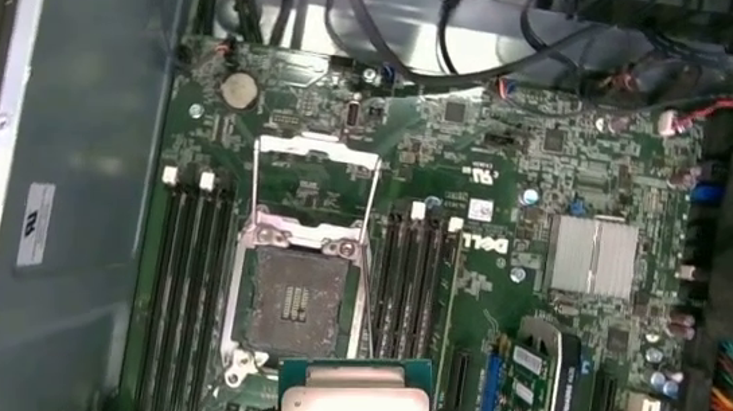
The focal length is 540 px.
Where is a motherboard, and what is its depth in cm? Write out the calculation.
Location: (340, 212)
Opposite edges: (141, 254), (688, 334)
Apparent size = √((688 - 141)² + (334 - 254)²) = 553 px
Physical size ≈ 30.7 cm
Distance = focal length × physical size / apparent size = 540 × 30.7 / 553 = 30.0 cm
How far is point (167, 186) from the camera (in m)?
0.292
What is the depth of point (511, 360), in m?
0.271
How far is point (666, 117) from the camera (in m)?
0.298
